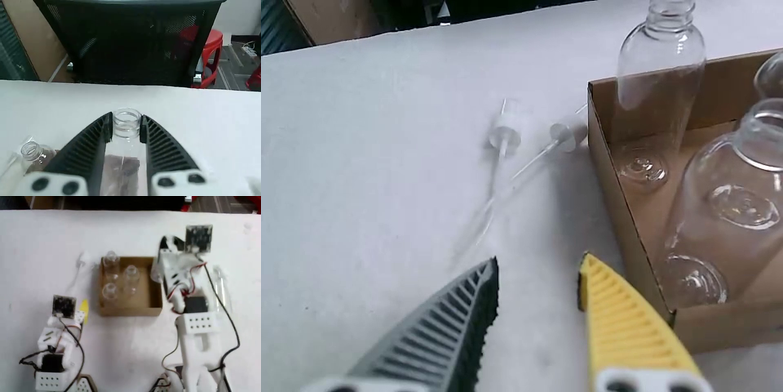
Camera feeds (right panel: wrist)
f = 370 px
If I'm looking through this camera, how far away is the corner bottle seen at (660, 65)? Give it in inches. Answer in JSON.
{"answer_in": 7}
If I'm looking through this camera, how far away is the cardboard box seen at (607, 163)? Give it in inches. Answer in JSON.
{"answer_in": 8}
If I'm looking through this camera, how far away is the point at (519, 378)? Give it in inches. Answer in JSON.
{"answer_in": 7}
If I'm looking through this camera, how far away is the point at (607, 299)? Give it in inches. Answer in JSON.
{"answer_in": 5}
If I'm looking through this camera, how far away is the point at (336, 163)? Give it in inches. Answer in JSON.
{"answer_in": 10}
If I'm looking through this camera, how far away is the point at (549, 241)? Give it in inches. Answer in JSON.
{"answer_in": 9}
